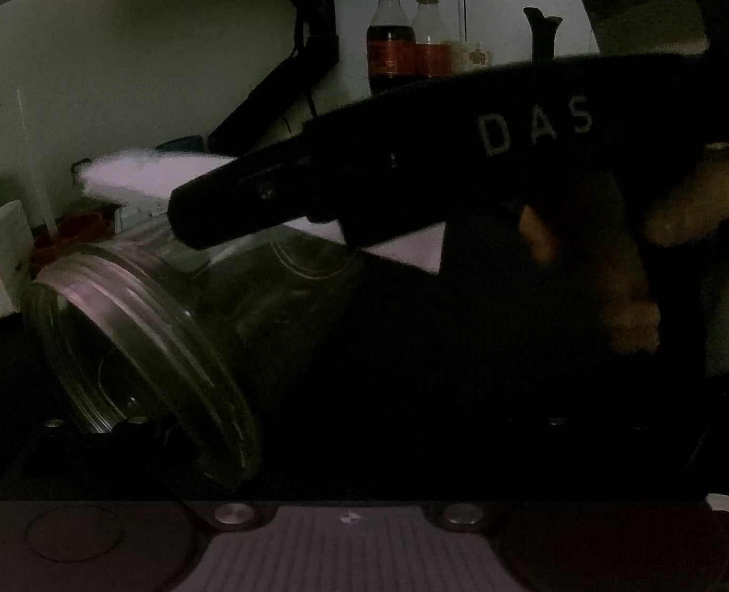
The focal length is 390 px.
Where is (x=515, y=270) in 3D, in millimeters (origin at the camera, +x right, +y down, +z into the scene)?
(103, -18, 254)

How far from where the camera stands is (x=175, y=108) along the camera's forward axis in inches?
16.01

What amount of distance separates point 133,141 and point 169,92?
2.99 inches

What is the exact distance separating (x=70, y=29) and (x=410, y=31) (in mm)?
410

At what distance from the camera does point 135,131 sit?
0.393 metres

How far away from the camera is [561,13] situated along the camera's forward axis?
0.629m

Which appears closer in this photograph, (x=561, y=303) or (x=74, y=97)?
(x=561, y=303)

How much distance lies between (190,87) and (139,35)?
4.10 inches

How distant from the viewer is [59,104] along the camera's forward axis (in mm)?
318

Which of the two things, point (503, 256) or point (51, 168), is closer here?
point (503, 256)

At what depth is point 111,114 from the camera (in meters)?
0.364

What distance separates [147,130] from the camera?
401mm

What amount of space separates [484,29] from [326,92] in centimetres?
35.2

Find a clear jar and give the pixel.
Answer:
[145,332]

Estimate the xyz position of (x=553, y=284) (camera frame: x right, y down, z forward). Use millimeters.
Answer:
(127, -8, 239)

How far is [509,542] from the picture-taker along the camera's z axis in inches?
1.97

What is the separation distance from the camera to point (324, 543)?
0.169ft

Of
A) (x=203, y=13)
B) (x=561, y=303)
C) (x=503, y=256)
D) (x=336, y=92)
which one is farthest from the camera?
(x=336, y=92)
